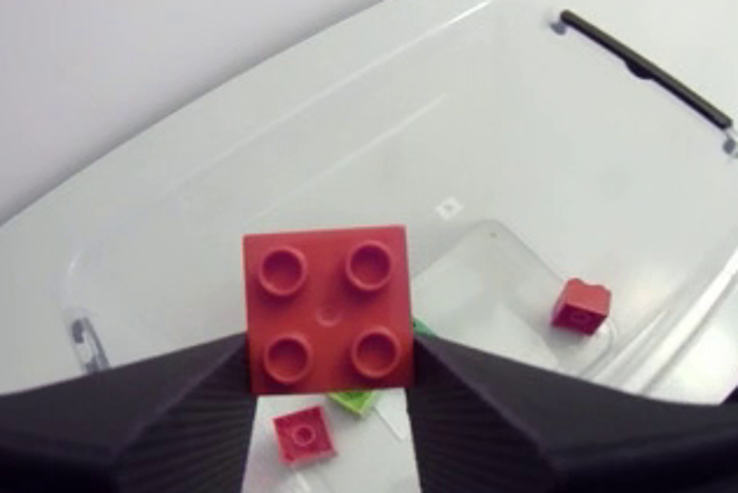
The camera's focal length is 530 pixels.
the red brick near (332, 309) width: 3.2 cm.
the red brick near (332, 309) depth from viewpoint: 10.1 cm.
